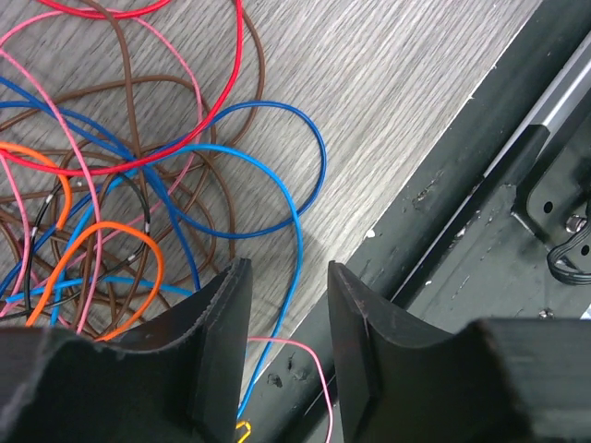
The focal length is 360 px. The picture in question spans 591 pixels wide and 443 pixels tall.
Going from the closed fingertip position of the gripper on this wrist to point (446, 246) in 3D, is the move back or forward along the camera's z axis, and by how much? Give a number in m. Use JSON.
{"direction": "forward", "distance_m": 0.035}

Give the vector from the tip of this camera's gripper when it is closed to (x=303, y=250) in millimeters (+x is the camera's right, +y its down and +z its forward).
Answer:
(6, -6, 10)

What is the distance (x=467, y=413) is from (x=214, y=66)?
133mm

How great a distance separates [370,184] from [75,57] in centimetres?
12.2

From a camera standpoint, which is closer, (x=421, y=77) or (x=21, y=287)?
(x=21, y=287)

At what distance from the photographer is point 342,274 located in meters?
0.119

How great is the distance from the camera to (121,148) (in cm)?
11.9

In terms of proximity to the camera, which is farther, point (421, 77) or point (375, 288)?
point (375, 288)

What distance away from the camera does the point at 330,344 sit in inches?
7.23

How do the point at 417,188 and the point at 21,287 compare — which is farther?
the point at 417,188

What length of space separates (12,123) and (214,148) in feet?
0.212

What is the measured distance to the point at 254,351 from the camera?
162mm

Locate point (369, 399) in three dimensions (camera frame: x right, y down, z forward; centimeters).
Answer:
(1.4, 3.3, 6.7)

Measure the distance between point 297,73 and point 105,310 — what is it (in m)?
0.119

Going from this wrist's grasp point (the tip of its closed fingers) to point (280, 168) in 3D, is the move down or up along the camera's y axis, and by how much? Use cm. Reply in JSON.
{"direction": "up", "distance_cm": 4.1}

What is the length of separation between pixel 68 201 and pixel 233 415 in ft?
0.273

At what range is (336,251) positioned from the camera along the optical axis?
0.164 m

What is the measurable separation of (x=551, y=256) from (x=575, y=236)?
0.79 inches

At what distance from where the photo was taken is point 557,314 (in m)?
0.205

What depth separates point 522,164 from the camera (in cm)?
18.4

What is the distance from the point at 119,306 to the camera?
0.139 metres

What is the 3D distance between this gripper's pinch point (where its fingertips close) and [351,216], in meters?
0.038

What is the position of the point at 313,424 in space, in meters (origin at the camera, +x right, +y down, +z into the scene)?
(0.009, 0.103, 0.184)

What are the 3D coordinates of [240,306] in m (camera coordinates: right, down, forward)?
(-0.018, 0.027, 0.116)

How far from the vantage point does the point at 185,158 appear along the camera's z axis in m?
0.134

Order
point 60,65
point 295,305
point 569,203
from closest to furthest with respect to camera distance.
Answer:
point 60,65
point 295,305
point 569,203

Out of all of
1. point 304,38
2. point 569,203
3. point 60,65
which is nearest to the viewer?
point 60,65
